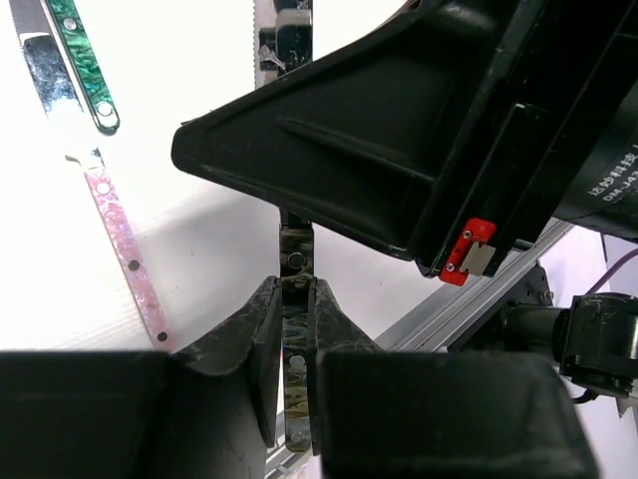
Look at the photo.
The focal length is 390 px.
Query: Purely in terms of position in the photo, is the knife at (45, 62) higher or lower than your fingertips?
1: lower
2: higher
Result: 2
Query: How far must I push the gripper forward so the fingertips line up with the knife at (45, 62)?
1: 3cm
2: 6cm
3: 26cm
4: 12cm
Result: 4
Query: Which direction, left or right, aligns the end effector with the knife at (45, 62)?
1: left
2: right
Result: 1
